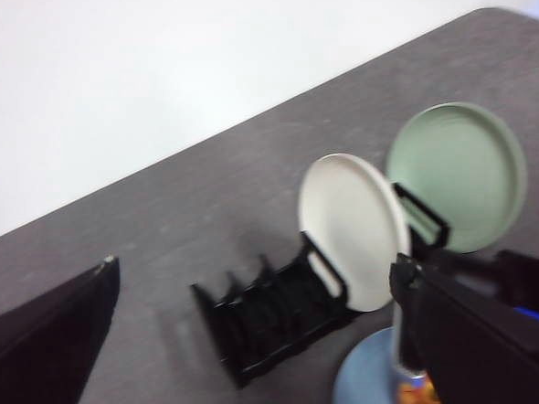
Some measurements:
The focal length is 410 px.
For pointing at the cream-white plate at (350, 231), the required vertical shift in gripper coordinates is down.
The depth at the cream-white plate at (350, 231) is 56 cm.
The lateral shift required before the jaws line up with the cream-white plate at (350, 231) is 13 cm right.
